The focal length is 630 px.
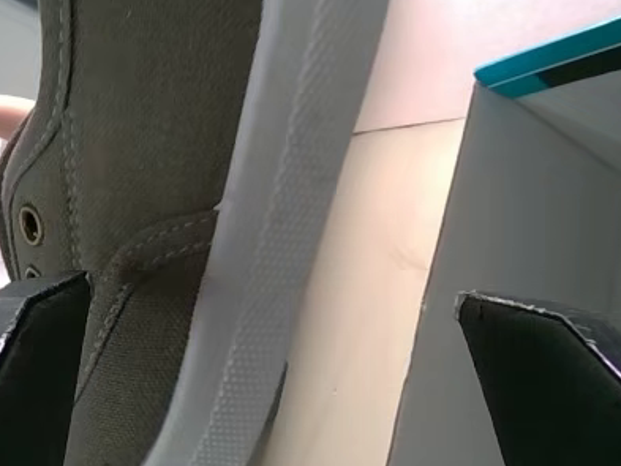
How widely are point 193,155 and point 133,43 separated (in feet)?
0.067

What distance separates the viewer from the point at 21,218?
13.7 cm

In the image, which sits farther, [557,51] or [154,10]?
[557,51]

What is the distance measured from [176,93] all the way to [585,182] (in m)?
0.186

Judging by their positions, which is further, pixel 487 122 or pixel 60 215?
pixel 487 122

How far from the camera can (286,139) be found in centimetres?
9.1

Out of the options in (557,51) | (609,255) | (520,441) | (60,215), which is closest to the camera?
(520,441)

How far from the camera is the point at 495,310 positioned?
100 millimetres

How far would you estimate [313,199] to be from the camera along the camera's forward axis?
0.096 metres

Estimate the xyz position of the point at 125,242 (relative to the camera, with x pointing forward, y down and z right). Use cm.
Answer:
(11.4, 0.2, -3.4)

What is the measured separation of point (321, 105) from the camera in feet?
0.298

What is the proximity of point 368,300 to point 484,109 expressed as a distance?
17.1 centimetres

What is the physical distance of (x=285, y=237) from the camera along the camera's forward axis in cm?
9.7

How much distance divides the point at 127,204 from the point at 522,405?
0.239ft

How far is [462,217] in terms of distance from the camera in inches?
8.05

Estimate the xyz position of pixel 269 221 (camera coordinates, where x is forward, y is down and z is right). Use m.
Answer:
(0.094, -0.002, -0.006)

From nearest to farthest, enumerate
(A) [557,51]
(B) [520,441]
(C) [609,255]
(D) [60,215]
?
1. (B) [520,441]
2. (D) [60,215]
3. (A) [557,51]
4. (C) [609,255]

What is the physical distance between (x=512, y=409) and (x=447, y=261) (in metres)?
0.110

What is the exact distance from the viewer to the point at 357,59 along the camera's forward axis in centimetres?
9.1

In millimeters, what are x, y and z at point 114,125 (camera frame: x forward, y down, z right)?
(108, -19, -34)

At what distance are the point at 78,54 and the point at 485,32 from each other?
300 millimetres

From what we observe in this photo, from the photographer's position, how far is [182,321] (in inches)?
4.40

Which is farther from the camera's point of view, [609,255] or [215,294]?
[609,255]
